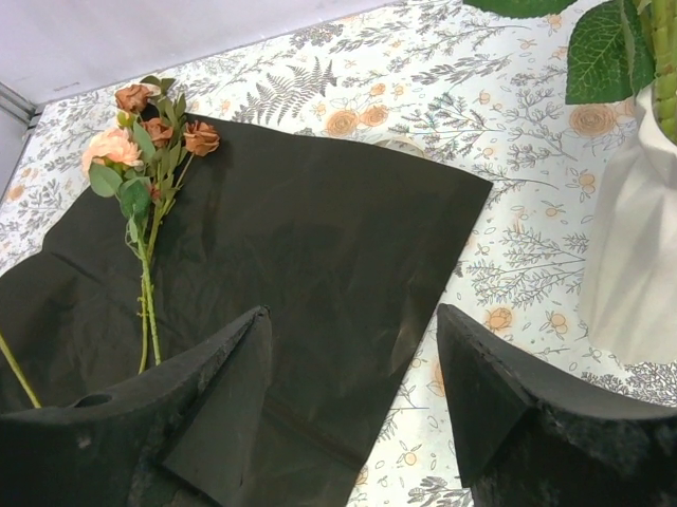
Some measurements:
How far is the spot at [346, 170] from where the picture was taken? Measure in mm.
about 483 mm
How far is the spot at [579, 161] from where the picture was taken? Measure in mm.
about 400 mm
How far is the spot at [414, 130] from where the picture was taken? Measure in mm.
about 487 mm
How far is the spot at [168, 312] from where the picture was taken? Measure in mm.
about 513 mm
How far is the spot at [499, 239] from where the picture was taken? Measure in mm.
about 400 mm
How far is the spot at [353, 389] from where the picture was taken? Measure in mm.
about 393 mm
